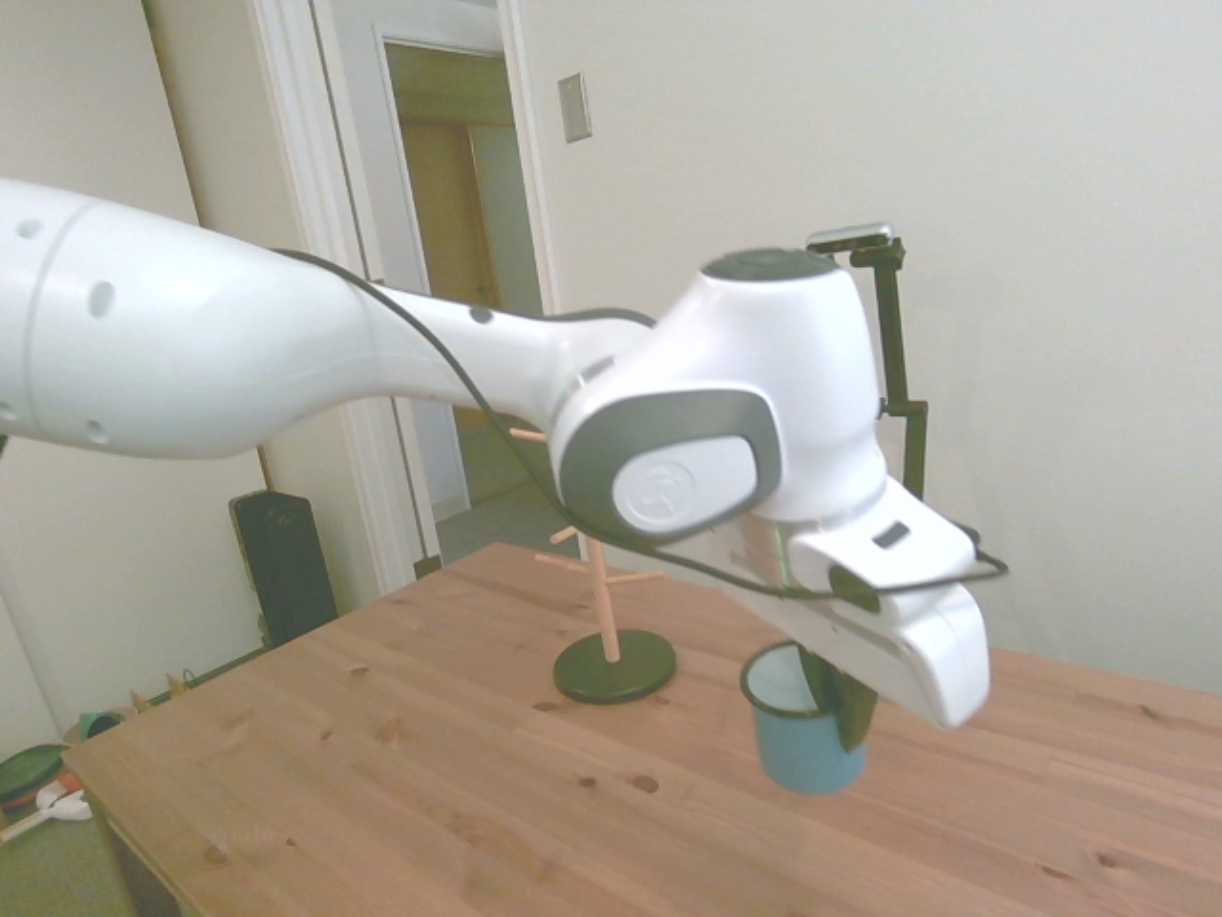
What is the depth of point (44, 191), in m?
0.312
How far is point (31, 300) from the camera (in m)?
0.289
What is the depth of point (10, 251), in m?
0.289
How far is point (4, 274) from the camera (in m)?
0.287
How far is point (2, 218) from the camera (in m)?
0.294
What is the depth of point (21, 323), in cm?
28.9
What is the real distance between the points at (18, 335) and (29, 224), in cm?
4.5
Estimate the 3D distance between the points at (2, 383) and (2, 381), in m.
0.001
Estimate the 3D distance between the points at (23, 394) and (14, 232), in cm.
6.3
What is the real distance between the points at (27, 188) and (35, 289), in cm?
5.4
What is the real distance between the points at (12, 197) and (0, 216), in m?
0.013
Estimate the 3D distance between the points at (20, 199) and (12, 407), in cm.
8.3
